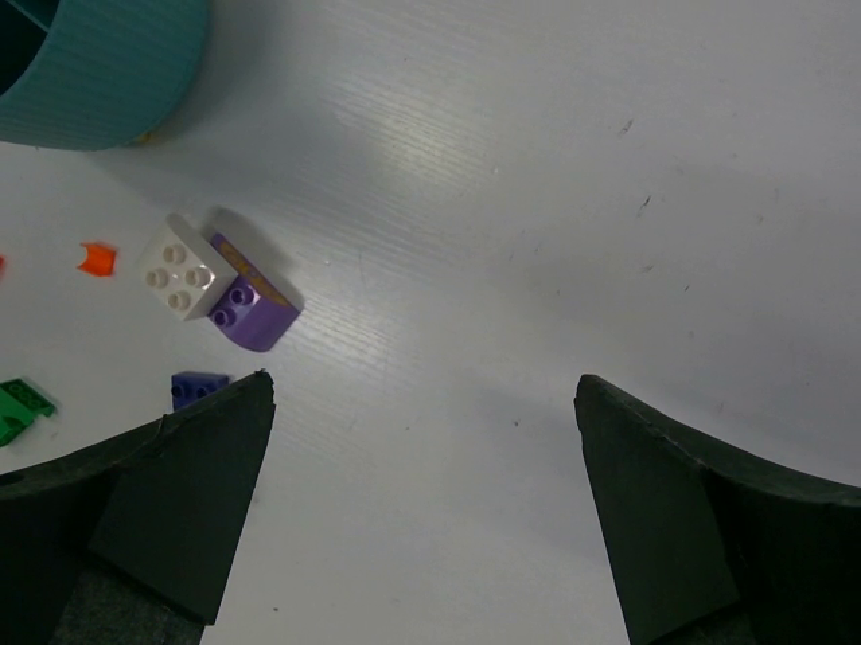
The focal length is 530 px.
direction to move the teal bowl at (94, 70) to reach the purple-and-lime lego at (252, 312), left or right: right
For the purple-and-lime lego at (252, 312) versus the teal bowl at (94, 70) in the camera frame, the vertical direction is down.
